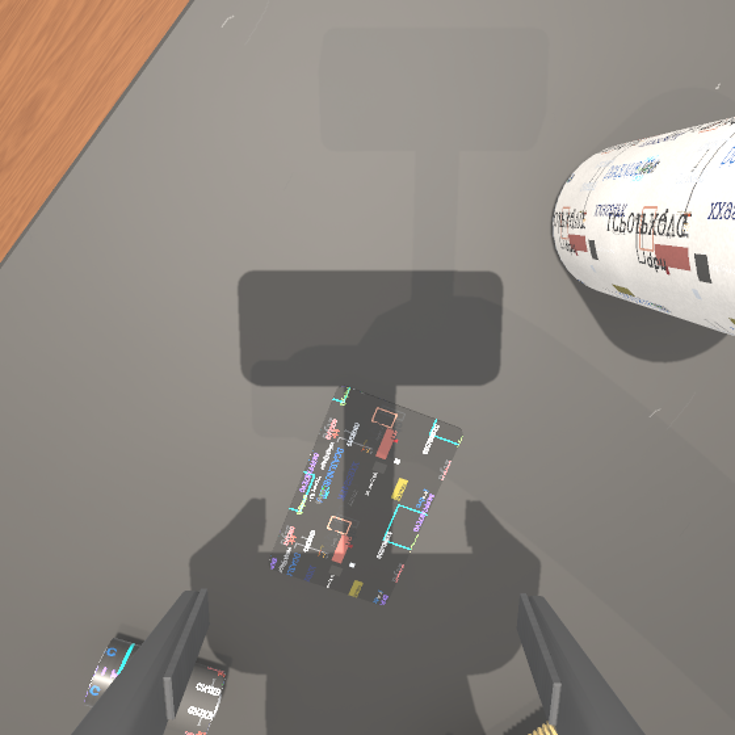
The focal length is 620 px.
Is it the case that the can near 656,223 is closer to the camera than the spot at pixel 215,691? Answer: Yes
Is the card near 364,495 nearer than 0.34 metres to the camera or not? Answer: Yes
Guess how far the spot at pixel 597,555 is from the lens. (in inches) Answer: 10 inches
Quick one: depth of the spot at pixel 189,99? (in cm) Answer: 21 centimetres
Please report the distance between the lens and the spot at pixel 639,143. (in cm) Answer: 19 centimetres
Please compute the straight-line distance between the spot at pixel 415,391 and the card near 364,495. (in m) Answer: 0.05 metres
